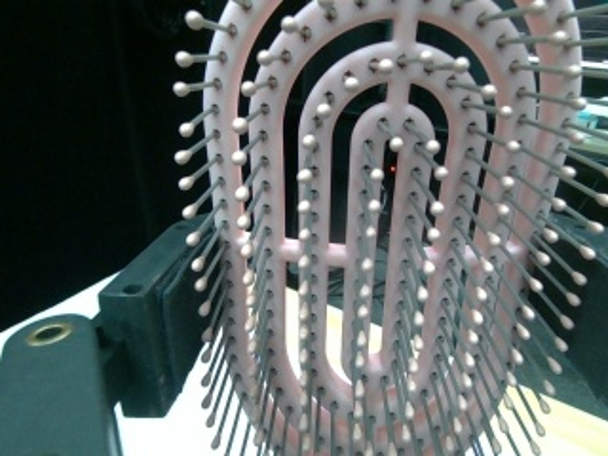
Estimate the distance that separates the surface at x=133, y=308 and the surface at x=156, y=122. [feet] 4.5 feet.
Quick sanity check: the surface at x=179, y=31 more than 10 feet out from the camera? Nope.
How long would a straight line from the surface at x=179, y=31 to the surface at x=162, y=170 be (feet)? 1.4 feet.
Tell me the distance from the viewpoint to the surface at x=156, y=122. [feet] 4.4 feet.
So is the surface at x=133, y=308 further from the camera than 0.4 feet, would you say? Nope.
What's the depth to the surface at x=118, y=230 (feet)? 4.3 feet.
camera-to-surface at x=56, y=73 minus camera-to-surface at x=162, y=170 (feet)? -1.1 feet.
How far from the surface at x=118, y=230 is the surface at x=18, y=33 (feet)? 1.8 feet.
